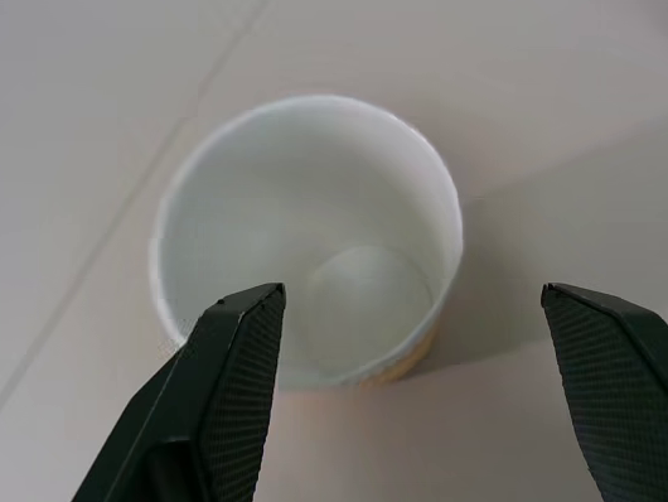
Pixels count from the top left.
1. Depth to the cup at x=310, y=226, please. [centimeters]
Approximately 16.7 centimeters.
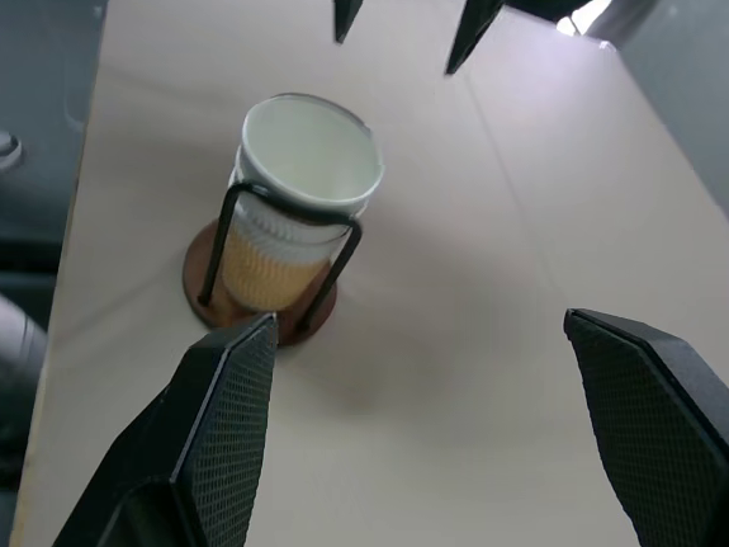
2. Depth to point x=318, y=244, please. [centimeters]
Approximately 25.3 centimeters.
